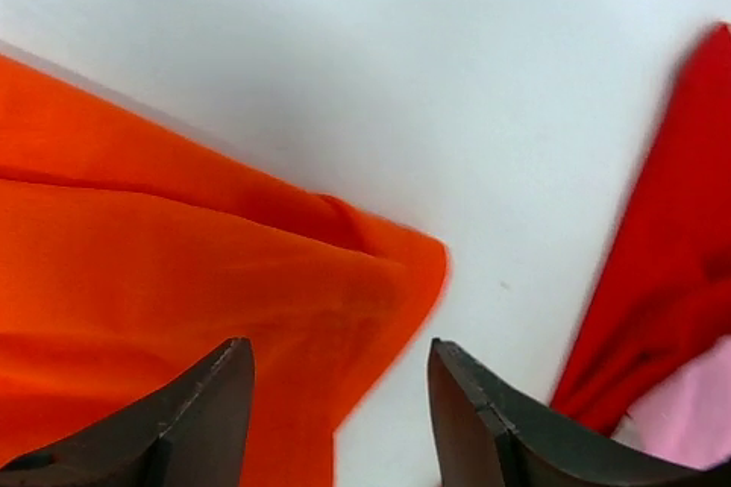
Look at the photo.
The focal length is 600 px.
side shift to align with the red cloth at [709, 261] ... right 17.8 cm
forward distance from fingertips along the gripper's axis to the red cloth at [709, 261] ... 10.8 cm
